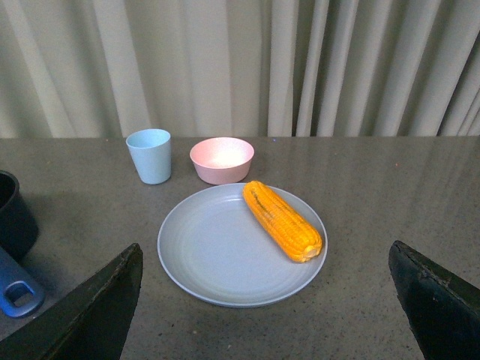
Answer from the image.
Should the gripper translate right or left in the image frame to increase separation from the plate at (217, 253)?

Right

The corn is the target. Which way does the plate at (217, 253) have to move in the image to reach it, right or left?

Right

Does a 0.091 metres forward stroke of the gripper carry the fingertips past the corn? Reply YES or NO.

NO

